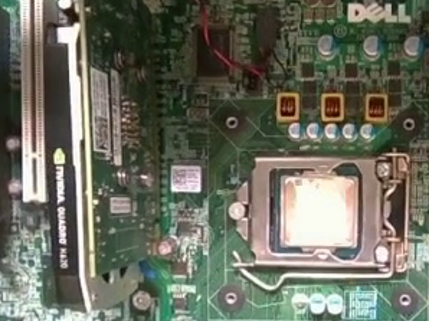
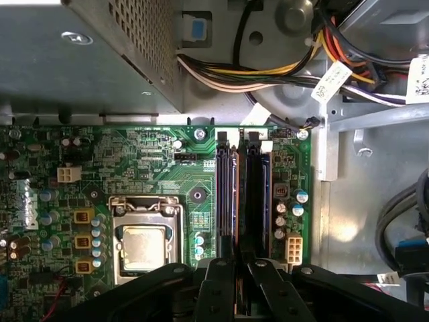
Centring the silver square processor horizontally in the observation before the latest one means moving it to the left.
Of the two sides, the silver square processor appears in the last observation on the left.
